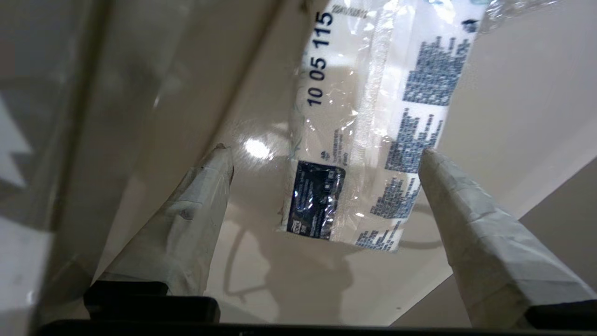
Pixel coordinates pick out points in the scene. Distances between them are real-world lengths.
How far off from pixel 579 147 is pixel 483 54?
0.11m

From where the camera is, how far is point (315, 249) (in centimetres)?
31.0

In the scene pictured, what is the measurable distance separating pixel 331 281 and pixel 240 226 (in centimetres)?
11.3

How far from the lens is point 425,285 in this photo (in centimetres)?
30.9

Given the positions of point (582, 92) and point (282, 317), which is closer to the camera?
point (582, 92)

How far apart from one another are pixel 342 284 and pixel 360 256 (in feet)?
0.14

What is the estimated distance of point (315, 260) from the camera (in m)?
0.32

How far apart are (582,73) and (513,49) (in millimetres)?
54

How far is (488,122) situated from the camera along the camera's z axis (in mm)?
238

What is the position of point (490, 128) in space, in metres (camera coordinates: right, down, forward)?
(0.152, -0.036, 0.240)

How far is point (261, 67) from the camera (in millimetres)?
238

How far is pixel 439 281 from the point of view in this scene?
30.5cm

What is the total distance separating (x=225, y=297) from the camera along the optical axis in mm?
357

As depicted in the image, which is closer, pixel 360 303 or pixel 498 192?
pixel 498 192

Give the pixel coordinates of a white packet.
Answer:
(373, 116)

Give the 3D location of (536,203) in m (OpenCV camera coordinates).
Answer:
(0.204, 0.026, 0.261)

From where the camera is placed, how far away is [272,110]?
0.830 feet
